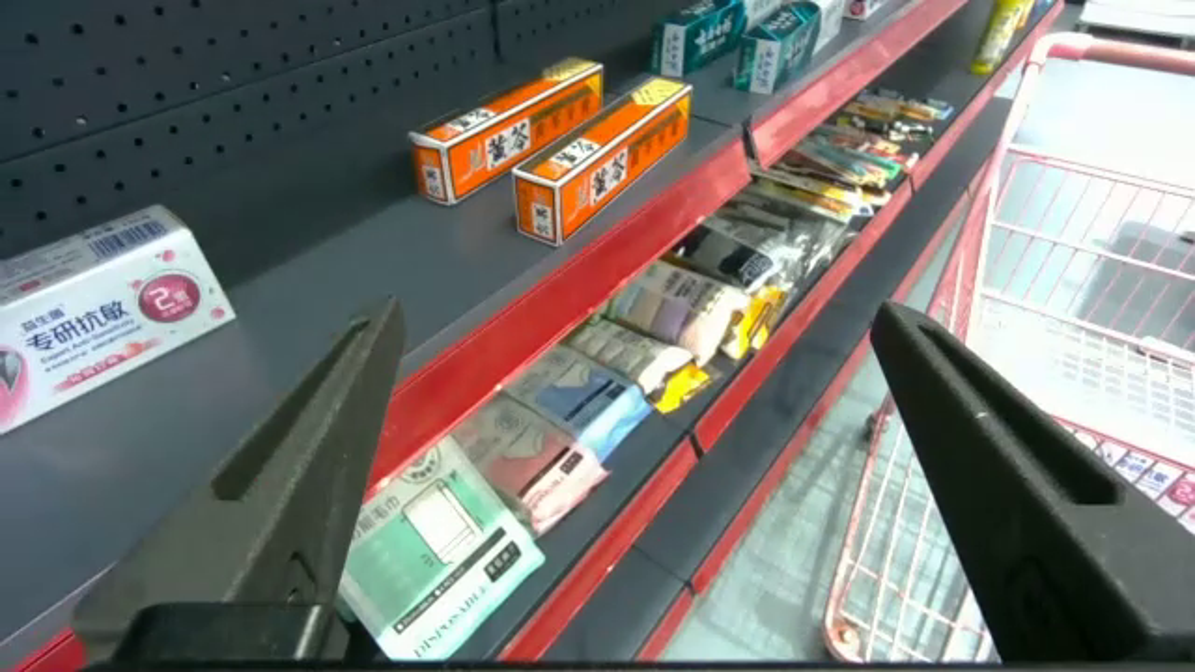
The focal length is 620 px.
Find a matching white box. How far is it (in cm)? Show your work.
Position in the image: (103, 307)
Edge pixels: (52, 242), (119, 376)
Apparent span = √((119 - 52)² + (376 - 242)²) = 150 px
Physical span ≈ 7.3 cm
Distance = focal length · physical span / apparent span = 620 · 7.3 / 150 = 30.2 cm
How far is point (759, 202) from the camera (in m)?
1.14
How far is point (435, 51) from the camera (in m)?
0.63
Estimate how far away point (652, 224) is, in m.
0.44
